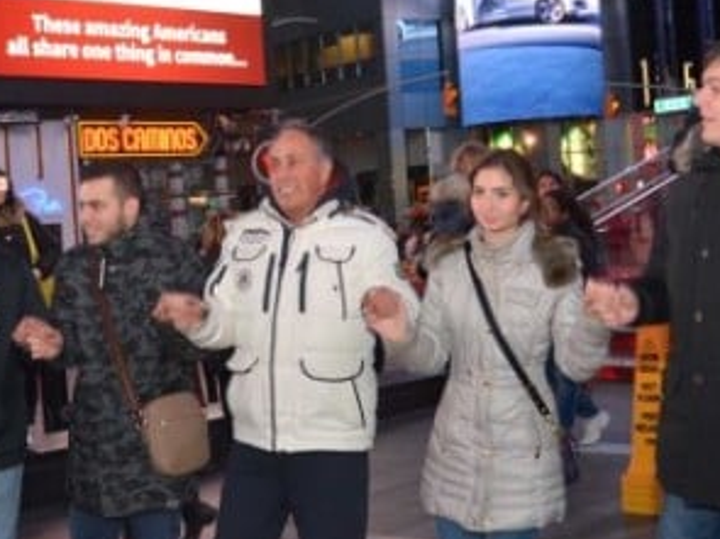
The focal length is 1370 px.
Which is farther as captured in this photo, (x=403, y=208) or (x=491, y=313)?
(x=403, y=208)

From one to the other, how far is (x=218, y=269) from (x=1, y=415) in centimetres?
100

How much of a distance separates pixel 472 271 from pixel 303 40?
5620 cm

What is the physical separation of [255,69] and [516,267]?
18986 mm

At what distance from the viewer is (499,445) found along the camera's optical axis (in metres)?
4.55

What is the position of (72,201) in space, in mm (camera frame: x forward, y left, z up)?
(23011, 4909, 1174)

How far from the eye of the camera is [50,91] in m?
20.2

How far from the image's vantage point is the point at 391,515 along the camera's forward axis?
8.31 metres

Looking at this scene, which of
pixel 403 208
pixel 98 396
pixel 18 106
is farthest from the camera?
pixel 403 208

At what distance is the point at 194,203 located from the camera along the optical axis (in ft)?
83.8

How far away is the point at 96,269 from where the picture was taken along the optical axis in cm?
514

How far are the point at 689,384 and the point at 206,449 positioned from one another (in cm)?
185

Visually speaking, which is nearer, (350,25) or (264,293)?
(264,293)

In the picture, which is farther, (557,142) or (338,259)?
(557,142)

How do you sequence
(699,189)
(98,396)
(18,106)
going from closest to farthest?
(699,189), (98,396), (18,106)

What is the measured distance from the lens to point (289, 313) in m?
4.61

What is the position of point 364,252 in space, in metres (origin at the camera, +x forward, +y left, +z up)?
(4.64, -0.01, 0.06)

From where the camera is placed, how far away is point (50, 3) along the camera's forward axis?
19940 millimetres

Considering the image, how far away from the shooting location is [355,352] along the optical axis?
15.2ft

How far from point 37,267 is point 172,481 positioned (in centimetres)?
306

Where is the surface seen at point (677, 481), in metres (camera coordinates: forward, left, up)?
(4.16, -0.92, -0.62)

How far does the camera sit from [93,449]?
5.11 m

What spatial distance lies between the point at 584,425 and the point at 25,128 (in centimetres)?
1428
